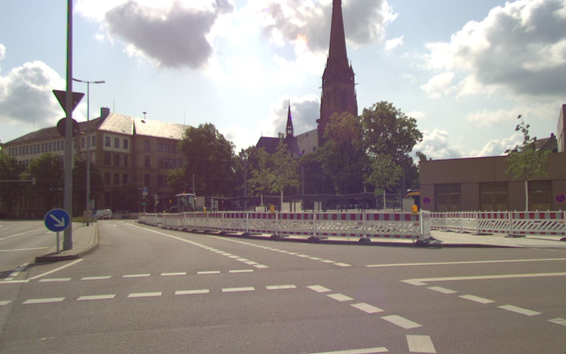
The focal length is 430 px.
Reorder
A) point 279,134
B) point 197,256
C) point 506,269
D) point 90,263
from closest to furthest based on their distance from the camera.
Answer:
point 506,269 < point 90,263 < point 197,256 < point 279,134

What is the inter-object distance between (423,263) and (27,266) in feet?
30.3

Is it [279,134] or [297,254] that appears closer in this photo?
[297,254]

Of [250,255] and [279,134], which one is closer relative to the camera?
[250,255]

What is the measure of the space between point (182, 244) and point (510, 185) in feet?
72.3

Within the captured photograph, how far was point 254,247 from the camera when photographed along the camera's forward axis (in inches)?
586

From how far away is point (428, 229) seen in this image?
17254 millimetres

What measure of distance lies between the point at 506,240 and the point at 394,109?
65411mm

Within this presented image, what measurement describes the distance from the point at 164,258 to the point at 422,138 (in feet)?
227

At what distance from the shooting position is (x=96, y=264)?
10175mm

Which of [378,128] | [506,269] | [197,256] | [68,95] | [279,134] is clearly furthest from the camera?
[378,128]

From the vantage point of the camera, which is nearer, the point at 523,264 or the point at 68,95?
the point at 523,264

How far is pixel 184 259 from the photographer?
11.1 m

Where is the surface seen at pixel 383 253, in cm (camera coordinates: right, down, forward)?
(294, 216, 1216)

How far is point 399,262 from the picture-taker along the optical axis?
10.0 metres

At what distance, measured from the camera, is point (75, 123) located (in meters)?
13.0

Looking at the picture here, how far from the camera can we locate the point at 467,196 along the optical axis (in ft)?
94.7

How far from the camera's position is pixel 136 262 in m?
10.5

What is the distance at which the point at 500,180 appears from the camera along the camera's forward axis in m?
27.8

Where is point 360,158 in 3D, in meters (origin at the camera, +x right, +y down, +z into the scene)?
(13.95, -3.18, 75.93)

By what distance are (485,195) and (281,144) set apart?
1449cm

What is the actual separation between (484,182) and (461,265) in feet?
71.3

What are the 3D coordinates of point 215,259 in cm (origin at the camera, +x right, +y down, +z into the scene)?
(-172, 208, 1104)
